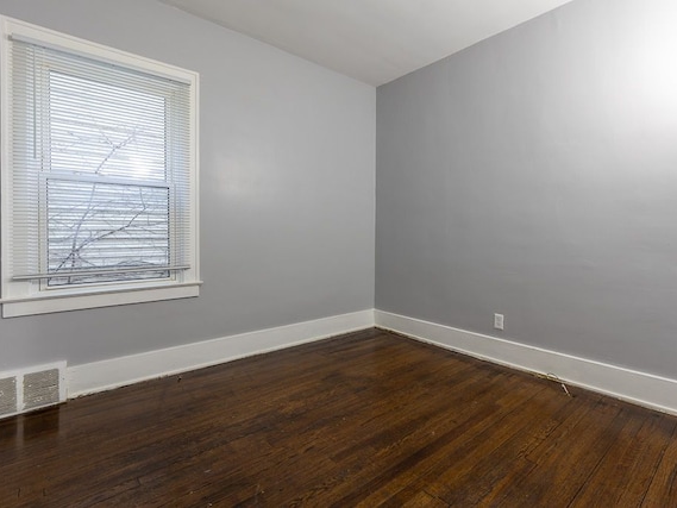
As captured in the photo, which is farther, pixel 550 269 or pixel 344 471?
pixel 550 269

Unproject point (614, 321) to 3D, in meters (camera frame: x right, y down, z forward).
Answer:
(1.82, 0.45, 2.25)

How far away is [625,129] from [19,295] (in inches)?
151

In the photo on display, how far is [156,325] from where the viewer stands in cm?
263

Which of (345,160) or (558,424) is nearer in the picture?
(558,424)

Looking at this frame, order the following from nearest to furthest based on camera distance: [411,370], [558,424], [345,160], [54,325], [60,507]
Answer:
1. [60,507]
2. [558,424]
3. [54,325]
4. [411,370]
5. [345,160]

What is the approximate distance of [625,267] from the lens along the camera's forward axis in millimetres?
2204

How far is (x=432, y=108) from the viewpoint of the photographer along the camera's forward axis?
3.31m

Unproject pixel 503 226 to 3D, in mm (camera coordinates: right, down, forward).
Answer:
(1349, -223, 2828)

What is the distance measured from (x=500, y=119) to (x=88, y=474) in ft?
11.0

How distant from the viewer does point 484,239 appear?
2954 millimetres

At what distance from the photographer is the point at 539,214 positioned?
8.57ft

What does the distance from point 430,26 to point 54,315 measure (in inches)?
129

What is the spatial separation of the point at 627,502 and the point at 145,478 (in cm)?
198

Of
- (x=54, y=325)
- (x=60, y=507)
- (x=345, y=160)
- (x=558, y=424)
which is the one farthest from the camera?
(x=345, y=160)

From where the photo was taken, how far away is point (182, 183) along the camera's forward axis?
2718 millimetres

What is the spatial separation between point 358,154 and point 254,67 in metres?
1.30

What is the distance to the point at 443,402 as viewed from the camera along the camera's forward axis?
2194mm

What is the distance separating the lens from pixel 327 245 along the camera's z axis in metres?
3.57

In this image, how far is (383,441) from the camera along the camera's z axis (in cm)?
179

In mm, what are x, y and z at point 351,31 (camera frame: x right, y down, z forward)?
(110, -1763, 2818)

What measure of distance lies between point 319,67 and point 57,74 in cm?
204
